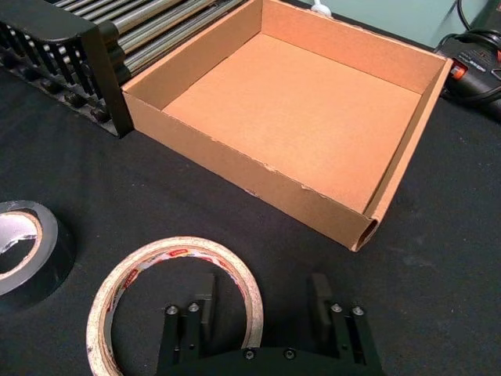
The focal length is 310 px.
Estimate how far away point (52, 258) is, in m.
0.167
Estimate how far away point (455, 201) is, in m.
0.227
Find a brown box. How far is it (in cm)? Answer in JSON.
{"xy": [305, 107], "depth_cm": 27.9}
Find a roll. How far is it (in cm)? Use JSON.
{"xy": [32, 280], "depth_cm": 16.0}
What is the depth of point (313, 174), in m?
0.234
